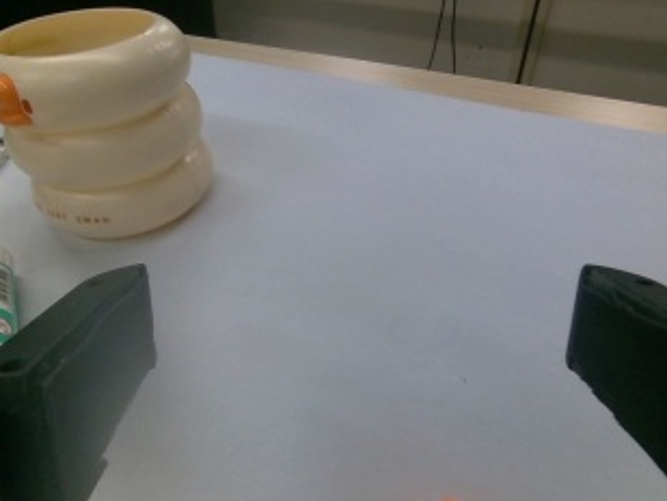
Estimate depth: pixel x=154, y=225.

25.3 cm

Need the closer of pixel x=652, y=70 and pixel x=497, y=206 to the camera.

Pixel x=497, y=206

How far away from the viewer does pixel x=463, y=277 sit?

22.8 cm

